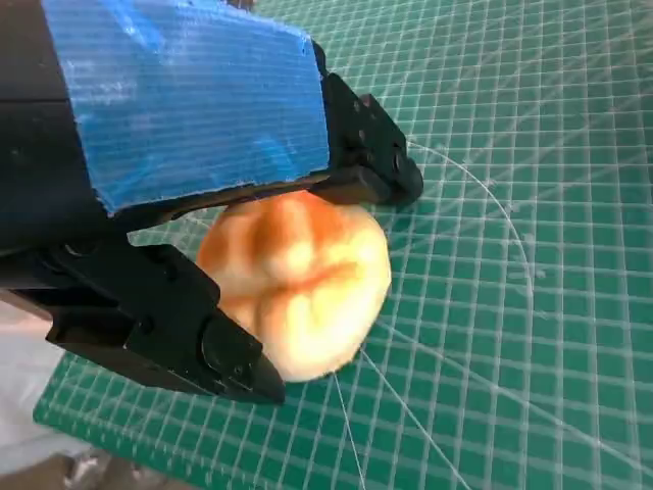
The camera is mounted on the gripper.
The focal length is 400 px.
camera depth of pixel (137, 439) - 168mm
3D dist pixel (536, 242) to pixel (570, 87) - 85mm
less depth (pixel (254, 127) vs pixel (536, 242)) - pixel (254, 127)
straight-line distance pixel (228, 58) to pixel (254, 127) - 11mm
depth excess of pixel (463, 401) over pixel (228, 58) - 72mm
